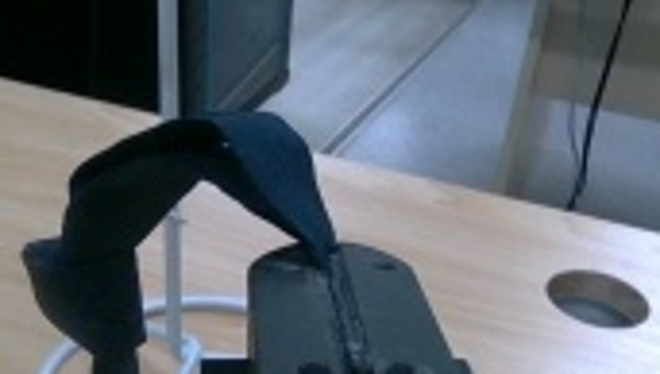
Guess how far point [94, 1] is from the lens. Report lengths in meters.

Approximately 1.362 meters.

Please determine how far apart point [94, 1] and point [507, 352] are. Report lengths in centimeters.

Approximately 114.8 centimeters.

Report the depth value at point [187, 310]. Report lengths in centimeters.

Approximately 38.0 centimeters.

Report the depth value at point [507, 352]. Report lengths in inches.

Approximately 14.9 inches.

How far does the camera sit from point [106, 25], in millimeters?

Approximately 1404 millimeters.

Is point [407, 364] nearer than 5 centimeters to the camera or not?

Nope.

